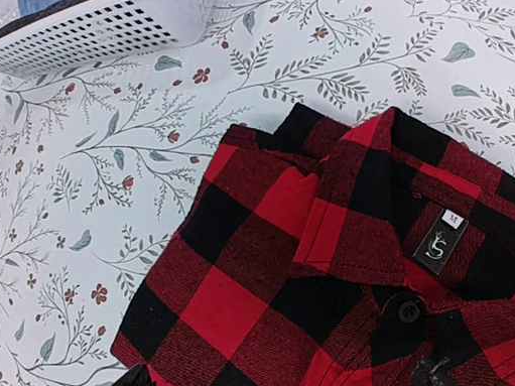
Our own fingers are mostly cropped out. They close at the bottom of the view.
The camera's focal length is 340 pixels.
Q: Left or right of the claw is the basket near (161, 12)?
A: Left.
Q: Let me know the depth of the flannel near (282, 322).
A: 16.8cm.
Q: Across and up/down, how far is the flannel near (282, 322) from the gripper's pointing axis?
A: Right: 0.2cm; down: 3.7cm.
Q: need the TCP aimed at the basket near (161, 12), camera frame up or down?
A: Up.
